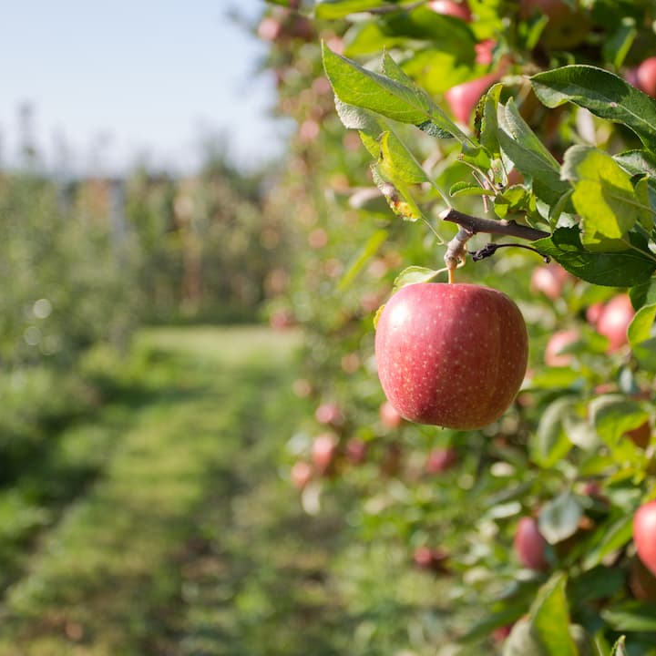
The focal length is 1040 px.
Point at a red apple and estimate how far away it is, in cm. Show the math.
Pixel: (450, 353)
Edge pixels: (375, 333), (523, 373)
Apparent span = √((523 − 375)² + (373 − 333)²) = 153 px
Real span ≈ 8.0 cm
Distance from the camera = focal length × real span ÷ apparent span = 1040 × 8.0 ÷ 153 = 54.4 cm
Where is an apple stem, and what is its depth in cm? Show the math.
Pixel: (456, 251)
Edge pixels: (448, 281), (466, 228)
Apparent span = √((466 − 448)² + (281 − 228)²) = 56 px
Real span ≈ 2.8 cm
Distance from the camera = focal length × real span ÷ apparent span = 1040 × 2.8 ÷ 56 = 52.0 cm
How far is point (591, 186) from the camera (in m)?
0.468
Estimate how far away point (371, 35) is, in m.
0.781
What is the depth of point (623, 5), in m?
0.757
